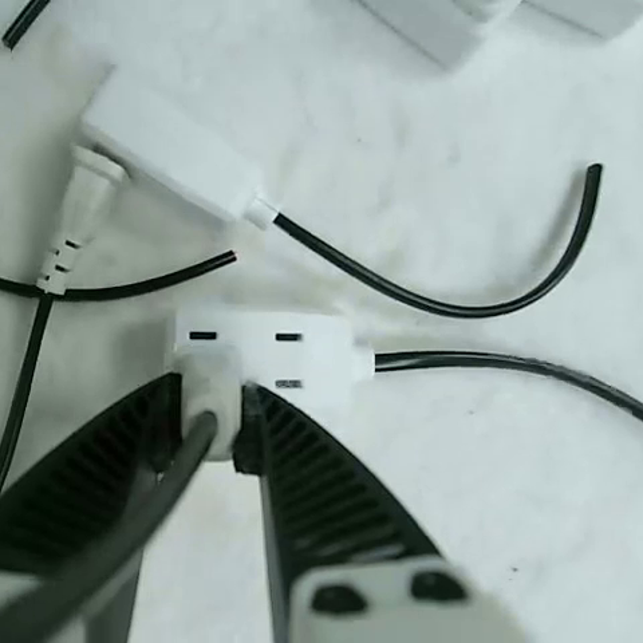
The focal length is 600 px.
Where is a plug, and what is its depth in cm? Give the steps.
Pixel: (93, 188)
Opposite edges: (64, 293), (101, 156)
Size in pixels = sqrt((101 - 64)^2 + (293 - 156)^2) = 142 px
Real size: about 4.0 cm
Depth = focal length * real size / size in pixels = 600 * 4.0 / 142 = 16.9 cm
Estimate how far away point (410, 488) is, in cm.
16.7
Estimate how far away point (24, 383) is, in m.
0.16
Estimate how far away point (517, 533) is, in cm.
16.7
